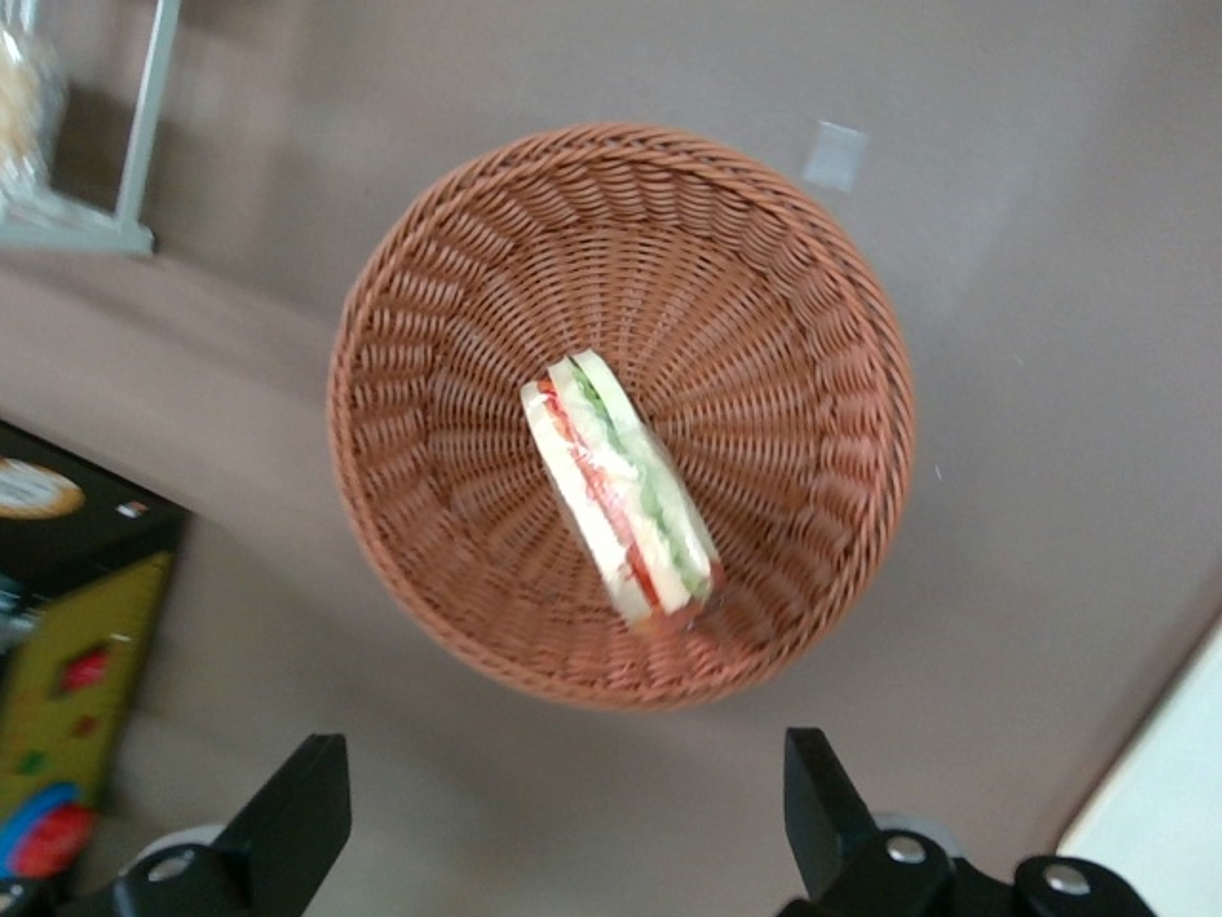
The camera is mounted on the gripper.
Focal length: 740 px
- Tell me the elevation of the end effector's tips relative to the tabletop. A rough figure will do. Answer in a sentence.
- To bring its tips level with the tabletop, the hand must descend 27 centimeters.
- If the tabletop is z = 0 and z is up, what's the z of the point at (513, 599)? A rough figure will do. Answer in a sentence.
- The point at (513, 599) is 2 centimeters above the tabletop.
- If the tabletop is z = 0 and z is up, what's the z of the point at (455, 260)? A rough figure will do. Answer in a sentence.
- Relative to the tabletop, the height of the point at (455, 260) is 3 centimeters.
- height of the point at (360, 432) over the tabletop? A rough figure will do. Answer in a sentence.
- Relative to the tabletop, the height of the point at (360, 432) is 5 centimeters.
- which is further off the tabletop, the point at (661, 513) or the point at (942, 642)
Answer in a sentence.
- The one that's higher is the point at (661, 513).
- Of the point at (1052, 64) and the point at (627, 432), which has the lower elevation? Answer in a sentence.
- The one that's lower is the point at (1052, 64).
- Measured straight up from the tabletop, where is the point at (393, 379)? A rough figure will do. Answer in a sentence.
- Relative to the tabletop, the height of the point at (393, 379) is 3 centimeters.
